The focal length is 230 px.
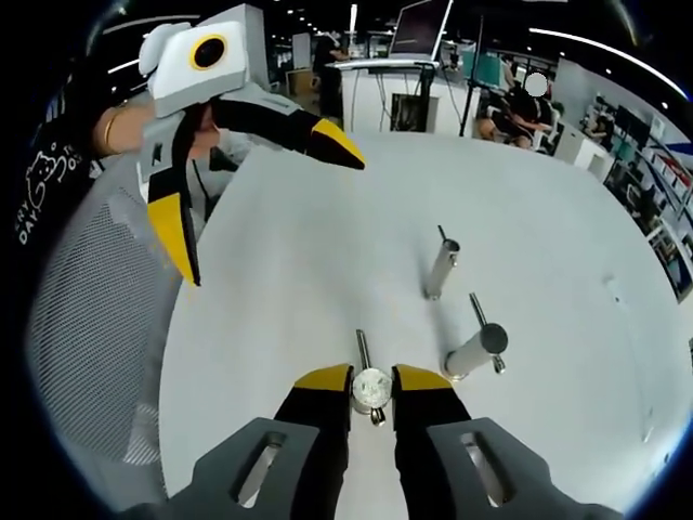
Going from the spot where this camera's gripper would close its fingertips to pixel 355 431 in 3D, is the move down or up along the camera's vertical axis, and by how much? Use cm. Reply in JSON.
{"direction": "down", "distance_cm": 5.5}

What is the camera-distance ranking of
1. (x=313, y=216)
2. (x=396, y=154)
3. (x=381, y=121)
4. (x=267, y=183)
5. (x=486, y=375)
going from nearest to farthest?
(x=486, y=375)
(x=313, y=216)
(x=267, y=183)
(x=396, y=154)
(x=381, y=121)

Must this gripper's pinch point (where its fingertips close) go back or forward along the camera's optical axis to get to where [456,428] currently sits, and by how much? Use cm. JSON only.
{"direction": "back", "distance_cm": 7.1}

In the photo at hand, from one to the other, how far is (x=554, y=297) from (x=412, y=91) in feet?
6.148

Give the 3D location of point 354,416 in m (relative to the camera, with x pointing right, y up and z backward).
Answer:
(-0.004, -0.107, -0.138)

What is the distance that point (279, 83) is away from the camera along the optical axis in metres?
3.123

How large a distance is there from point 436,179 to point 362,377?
12.37 inches

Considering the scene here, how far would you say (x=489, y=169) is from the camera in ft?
1.192

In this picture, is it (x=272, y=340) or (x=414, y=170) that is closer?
(x=272, y=340)

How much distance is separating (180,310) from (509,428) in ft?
1.072

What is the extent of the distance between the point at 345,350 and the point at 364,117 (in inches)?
76.23

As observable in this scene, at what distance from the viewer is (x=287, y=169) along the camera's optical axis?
1.135 ft

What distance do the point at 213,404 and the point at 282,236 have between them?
187 millimetres

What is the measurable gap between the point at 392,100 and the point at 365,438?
78.18 inches

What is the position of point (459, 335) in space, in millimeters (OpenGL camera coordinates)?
(84, -59, -175)

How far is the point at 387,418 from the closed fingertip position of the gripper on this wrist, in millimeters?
50

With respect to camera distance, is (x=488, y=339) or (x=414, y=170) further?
(x=414, y=170)

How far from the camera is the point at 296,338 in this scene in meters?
0.175

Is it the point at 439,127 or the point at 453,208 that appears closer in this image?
the point at 453,208

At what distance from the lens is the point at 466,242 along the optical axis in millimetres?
241

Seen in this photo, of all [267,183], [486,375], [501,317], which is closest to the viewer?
[486,375]

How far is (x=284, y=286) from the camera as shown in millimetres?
207

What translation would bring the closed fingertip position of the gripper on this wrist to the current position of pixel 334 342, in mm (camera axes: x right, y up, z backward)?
(-24, 0, -48)

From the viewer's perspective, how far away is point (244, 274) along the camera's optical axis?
0.705 feet

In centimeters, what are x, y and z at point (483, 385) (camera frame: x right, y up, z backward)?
(9.8, -9.5, -14.6)

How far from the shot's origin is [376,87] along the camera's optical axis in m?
1.395

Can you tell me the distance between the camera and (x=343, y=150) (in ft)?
0.487
